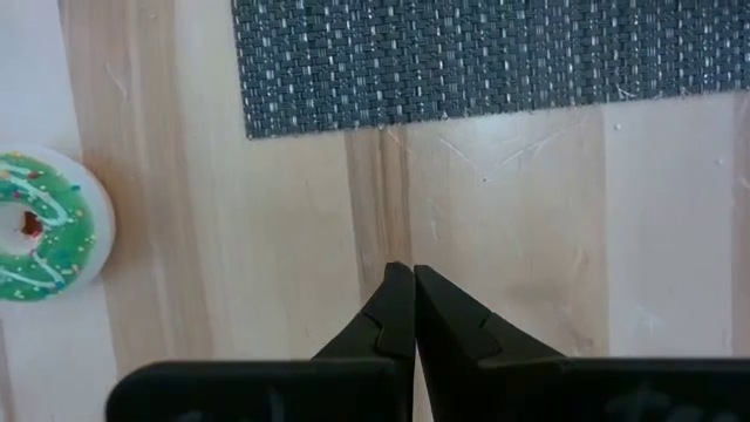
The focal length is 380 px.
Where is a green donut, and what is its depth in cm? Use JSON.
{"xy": [40, 271], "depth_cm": 11.4}
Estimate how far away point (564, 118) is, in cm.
12.8
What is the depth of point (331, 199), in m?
0.13
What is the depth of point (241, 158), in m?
0.13
